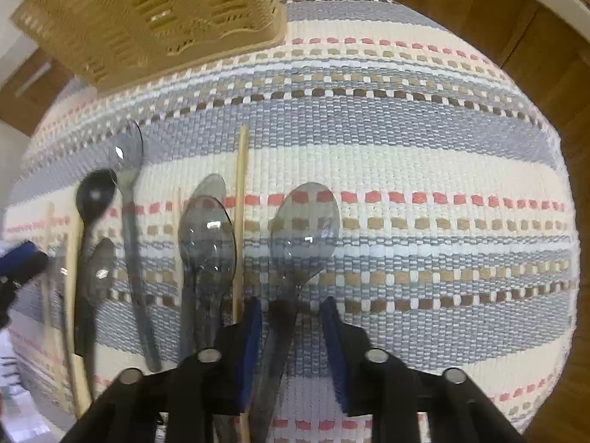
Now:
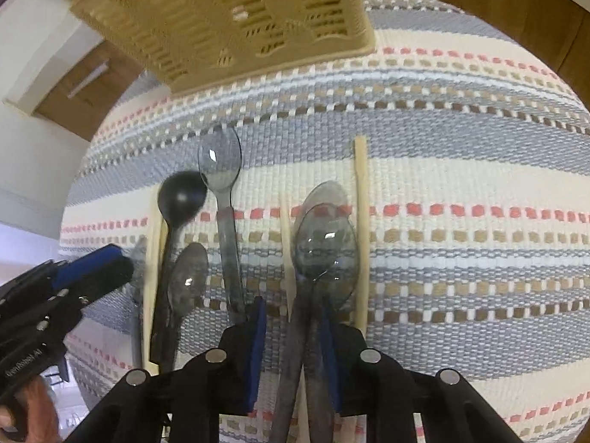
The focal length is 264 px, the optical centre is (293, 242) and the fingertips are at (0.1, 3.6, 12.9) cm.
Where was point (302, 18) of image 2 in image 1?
[207, 16]
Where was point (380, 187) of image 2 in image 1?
[266, 177]
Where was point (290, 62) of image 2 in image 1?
[200, 59]
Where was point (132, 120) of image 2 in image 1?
[64, 121]
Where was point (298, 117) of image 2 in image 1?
[198, 112]
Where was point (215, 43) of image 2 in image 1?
[131, 45]
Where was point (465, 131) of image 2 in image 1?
[366, 116]
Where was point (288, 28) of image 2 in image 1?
[195, 26]
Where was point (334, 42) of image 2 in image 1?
[240, 37]
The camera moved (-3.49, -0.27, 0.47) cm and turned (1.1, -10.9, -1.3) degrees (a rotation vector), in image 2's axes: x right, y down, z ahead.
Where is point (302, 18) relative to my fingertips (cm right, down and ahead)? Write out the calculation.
Match in image 1: (207, 16)
Lens distortion: too large to triangulate
Estimated depth ≈ 12.4 cm
Right of the camera ≈ 0.6 cm
Down from the camera ≈ -14.4 cm
From the fingertips = (right, down, depth) − fingertips = (0.6, -14.4, 12.4) − (0.1, 3.6, 12.9) = (0.5, -18.0, -0.5) cm
Between the fingers? no
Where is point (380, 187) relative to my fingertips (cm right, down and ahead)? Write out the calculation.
Match in image 1: (266, 177)
Lens distortion: too large to triangulate
Estimated depth ≈ 13.8 cm
Right of the camera ≈ 4.8 cm
Down from the camera ≈ -3.1 cm
From the fingertips = (right, down, depth) − fingertips = (4.8, -3.1, 13.8) − (0.1, 3.6, 12.9) = (4.7, -6.7, 0.9) cm
Between the fingers? no
